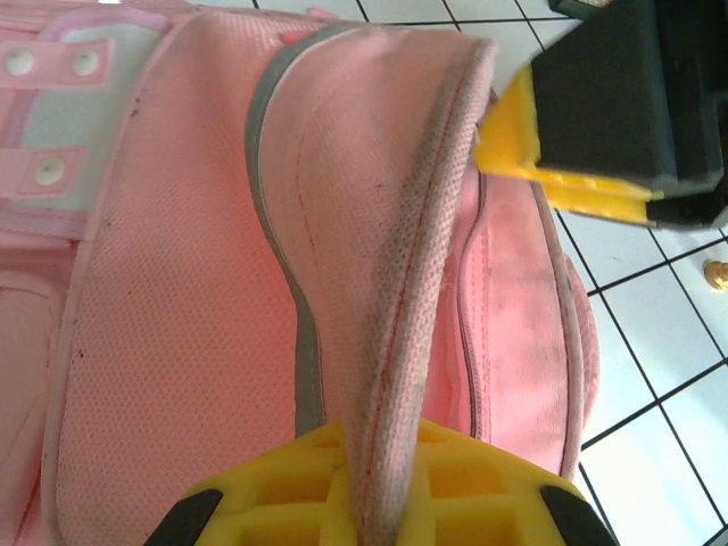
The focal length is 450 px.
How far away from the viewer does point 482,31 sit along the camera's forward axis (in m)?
0.464

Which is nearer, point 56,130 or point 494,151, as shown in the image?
point 494,151

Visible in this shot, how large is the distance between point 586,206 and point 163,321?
0.577 ft

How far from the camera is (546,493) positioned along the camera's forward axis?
0.203 feet

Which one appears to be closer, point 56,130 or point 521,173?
point 521,173

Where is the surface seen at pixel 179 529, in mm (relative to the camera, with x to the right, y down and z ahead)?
(-22, 31, 55)

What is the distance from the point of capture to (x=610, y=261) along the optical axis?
0.404 meters

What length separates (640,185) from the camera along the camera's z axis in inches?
5.07

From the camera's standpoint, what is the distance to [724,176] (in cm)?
13.8

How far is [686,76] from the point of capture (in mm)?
123

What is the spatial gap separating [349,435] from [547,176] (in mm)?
116

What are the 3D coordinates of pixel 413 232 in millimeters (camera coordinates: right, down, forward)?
(9, -7, 76)

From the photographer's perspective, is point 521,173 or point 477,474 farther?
point 521,173

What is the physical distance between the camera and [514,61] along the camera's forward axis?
0.463 meters

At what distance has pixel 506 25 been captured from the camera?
1.577ft

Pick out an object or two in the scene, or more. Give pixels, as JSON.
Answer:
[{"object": "backpack", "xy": [193, 284]}]

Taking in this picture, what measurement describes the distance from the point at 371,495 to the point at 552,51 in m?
0.140

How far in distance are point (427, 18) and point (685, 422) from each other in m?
0.433
